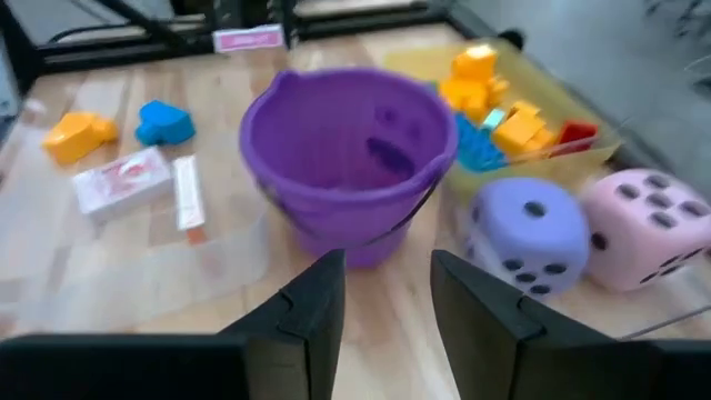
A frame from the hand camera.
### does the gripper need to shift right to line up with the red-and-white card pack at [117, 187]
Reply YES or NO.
NO

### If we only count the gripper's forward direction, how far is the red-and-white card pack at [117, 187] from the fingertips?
Approx. 27.3 cm

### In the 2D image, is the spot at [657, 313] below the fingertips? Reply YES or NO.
YES

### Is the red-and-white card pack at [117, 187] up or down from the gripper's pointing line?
Down

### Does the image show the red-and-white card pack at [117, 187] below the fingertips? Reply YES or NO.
NO

